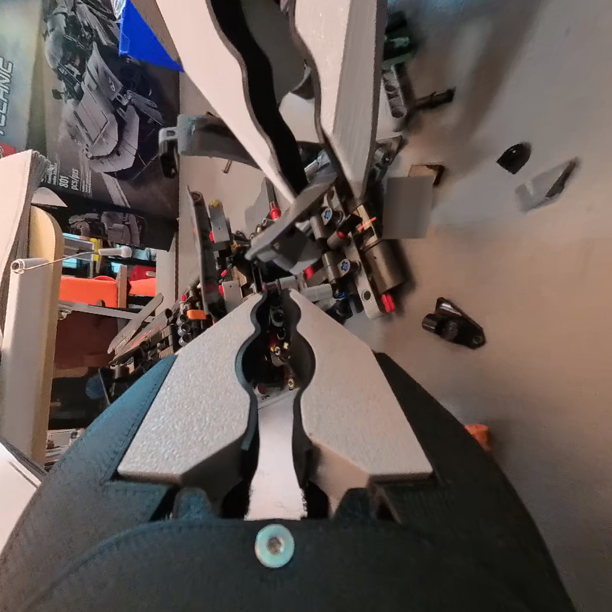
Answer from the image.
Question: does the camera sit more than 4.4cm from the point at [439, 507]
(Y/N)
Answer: Y

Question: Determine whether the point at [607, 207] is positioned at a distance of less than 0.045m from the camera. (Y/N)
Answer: N

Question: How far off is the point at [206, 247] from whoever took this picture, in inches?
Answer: 5.7in.

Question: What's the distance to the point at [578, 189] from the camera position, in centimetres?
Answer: The depth is 10.9cm.

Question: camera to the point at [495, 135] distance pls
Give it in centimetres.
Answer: Roughly 13.1cm from the viewpoint.

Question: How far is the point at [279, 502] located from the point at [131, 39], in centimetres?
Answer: roughly 57.5cm

